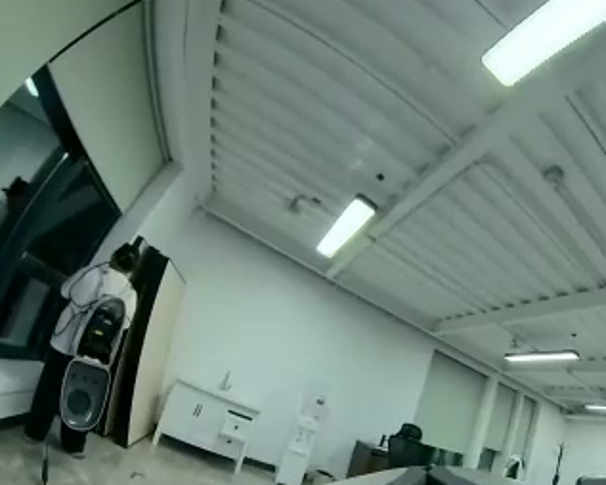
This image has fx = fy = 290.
pixel 362,147 rearward offset from pixel 553,136 - 1.1 meters
the cabinet located at 218,413 rearward offset from pixel 538,249 - 1.1 meters
pixel 532,369 rearward offset from pixel 377,451 - 0.6 meters
pixel 411,249 depth beyond pixel 570,224 - 1.5 meters
d(the cabinet located at 218,413, pixel 411,249) - 2.9 meters
